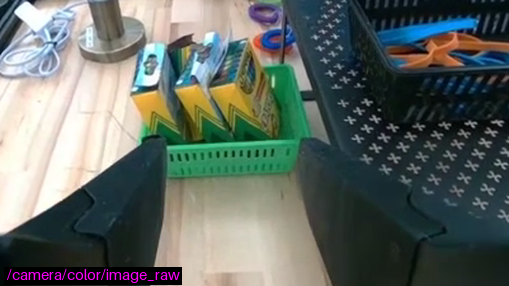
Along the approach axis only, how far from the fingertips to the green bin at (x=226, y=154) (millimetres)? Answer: 238 mm
